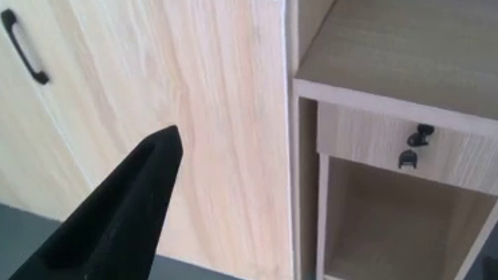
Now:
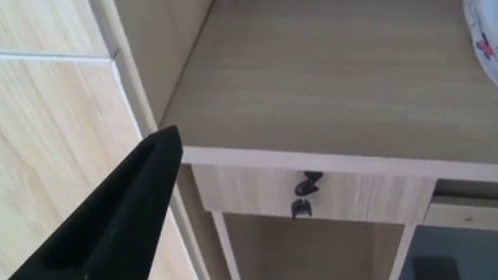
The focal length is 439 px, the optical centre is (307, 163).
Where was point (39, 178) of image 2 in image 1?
[189, 97]
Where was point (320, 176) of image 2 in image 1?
[432, 131]
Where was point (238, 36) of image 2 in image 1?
[372, 4]
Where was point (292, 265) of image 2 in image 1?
[368, 236]
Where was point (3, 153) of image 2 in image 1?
[168, 69]
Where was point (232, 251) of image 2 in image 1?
[327, 199]
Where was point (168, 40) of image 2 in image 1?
out of view
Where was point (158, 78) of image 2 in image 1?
[307, 23]
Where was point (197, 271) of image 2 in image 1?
[292, 211]
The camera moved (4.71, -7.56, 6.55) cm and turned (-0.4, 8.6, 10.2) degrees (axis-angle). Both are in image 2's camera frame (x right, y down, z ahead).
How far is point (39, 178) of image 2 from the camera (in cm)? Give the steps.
In image 1: (189, 97)
Lens distortion: small
With the camera's turn undone = (189, 97) rotated by (0.4, -8.6, -10.2) degrees = (104, 119)
Disparity in x = 104 - 39 = 65 px
Pixels from centre = 104 - 307 = -203 px
Depth = (focal length * move right - pixels from centre * move ahead) / disparity = (439 * 4.71 - (-203) * 6.55) / 65 = (2067.69 - (-1329.65)) / 65 = 3397.34 / 65 = 52.3 cm
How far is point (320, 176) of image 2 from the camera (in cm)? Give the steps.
In image 1: (432, 131)
Lens distortion: small
With the camera's turn undone = (432, 131) rotated by (0.4, -8.6, -10.2) degrees = (356, 114)
Disparity in y = 114 - 176 = -62 px
Pixels from centre = 114 - 163 = -49 px
Depth = (focal length * move down - pixels from centre * move ahead) / disparity = (439 * (-7.56) - (-49) * 6.55) / (-62) = (-3318.84 - (-320.95)) / (-62) = -2997.89 / (-62) = 48.4 cm
